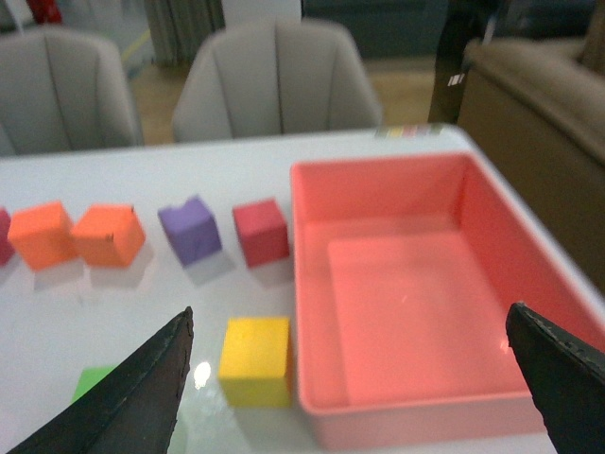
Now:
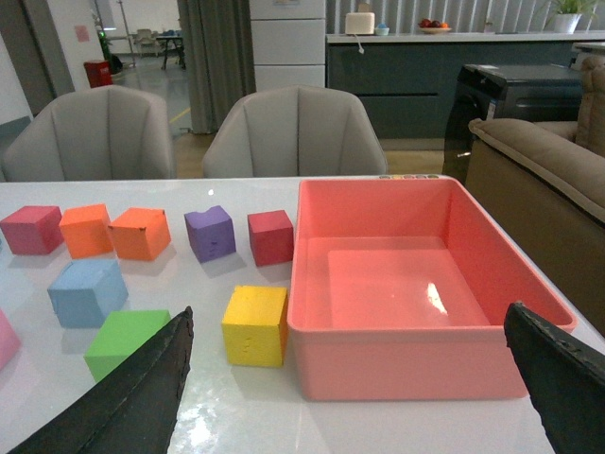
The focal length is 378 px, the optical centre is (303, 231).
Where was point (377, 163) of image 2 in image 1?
[371, 112]
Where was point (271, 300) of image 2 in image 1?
[272, 337]
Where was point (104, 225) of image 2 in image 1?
[64, 232]
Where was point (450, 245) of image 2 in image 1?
[463, 224]
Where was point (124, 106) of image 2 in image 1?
[68, 56]
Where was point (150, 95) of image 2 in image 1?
[98, 38]
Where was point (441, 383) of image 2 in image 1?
[472, 428]
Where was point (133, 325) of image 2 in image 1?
hidden
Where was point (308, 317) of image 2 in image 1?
[313, 334]
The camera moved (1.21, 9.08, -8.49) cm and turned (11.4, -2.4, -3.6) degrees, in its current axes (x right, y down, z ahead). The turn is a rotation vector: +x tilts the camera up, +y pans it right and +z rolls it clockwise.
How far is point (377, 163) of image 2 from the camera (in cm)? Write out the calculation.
Same point in image 1: (371, 112)
Lens distortion: small
Corrected for the turn = (371, 112) rotated by (-11.4, 2.4, 3.6) degrees = (389, 195)
Disparity in y = 195 - 163 = 32 px
Pixels from centre = 195 - 231 = -36 px
Depth = (focal length * move down - pixels from centre * move ahead) / disparity = (378 * 9.08 - (-36) * (-8.49)) / 32 = (3432.24 - 305.64) / 32 = 3126.6 / 32 = 97.7 cm
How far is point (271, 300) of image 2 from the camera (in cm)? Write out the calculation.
Same point in image 1: (272, 337)
Lens distortion: small
Corrected for the turn = (272, 337) rotated by (-11.4, 2.4, 3.6) degrees = (276, 422)
Disparity in y = 422 - 300 = 122 px
Pixels from centre = 422 - 231 = 191 px
Depth = (focal length * move down - pixels from centre * move ahead) / disparity = (378 * 9.08 - 191 * (-8.49)) / 122 = (3432.24 - (-1621.59)) / 122 = 5053.83 / 122 = 41.4 cm
